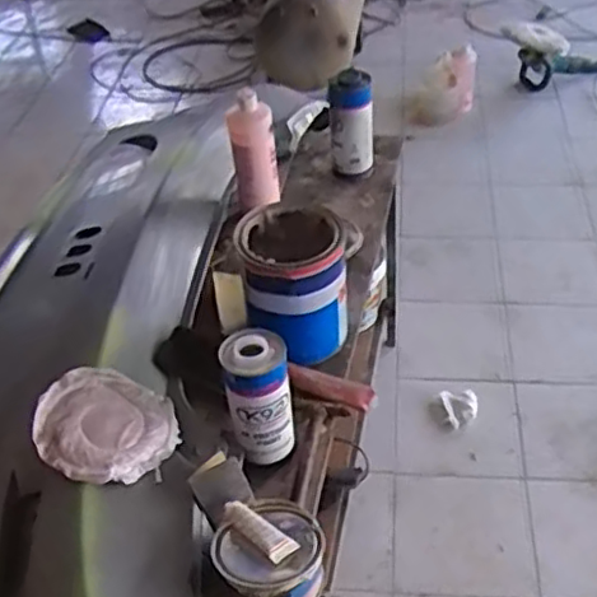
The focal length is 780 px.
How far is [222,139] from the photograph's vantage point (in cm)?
160.3

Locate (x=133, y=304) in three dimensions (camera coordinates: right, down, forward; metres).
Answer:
(-0.246, 0.010, 1.164)

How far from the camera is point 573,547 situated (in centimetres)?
158.2

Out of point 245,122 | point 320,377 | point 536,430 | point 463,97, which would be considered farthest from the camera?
point 463,97

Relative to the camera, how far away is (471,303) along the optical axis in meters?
2.161

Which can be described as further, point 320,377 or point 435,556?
point 435,556

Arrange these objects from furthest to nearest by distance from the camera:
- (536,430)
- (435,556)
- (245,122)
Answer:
(536,430) → (435,556) → (245,122)

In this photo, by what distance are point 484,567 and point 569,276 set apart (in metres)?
0.936

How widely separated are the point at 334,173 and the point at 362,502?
71.5 centimetres

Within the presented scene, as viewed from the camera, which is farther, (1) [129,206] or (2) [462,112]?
(2) [462,112]

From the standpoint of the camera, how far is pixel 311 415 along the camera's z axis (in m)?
1.134

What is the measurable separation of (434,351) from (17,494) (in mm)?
1252

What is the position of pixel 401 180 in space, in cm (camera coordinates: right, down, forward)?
(33.7, -38.5, 255.8)

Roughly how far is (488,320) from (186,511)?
1321 mm

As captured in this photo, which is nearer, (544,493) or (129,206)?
(129,206)

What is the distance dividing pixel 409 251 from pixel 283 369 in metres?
1.437

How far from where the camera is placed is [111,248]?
1.335 m

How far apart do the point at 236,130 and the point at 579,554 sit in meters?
1.091

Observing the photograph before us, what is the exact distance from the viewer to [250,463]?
3.516 feet

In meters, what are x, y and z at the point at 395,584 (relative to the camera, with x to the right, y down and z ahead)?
(0.200, 0.591, 1.566)

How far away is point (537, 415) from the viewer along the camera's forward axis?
6.001 ft

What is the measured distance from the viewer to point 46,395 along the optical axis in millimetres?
990

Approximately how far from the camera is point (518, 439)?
5.855 feet
